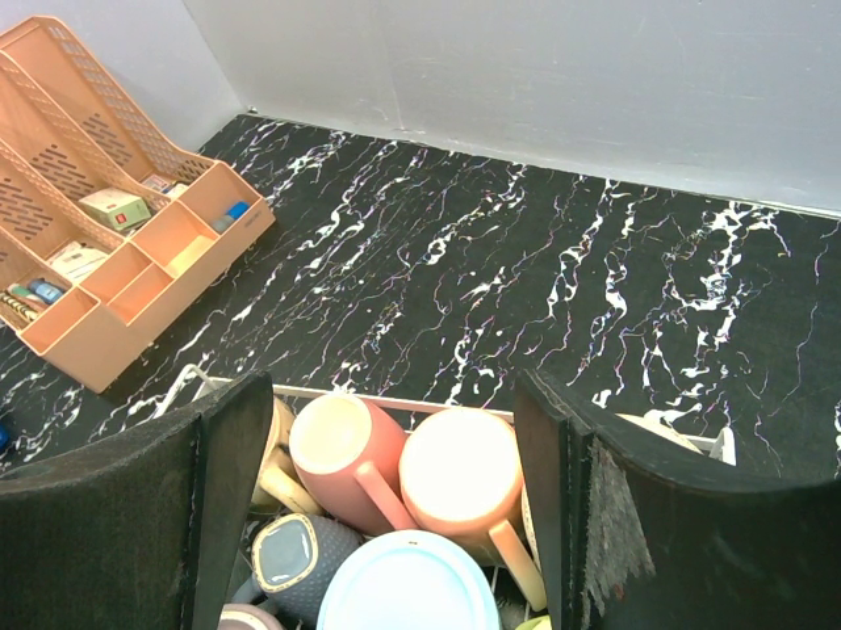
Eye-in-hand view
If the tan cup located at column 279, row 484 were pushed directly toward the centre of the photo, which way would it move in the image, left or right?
right
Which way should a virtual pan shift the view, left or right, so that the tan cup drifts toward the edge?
right
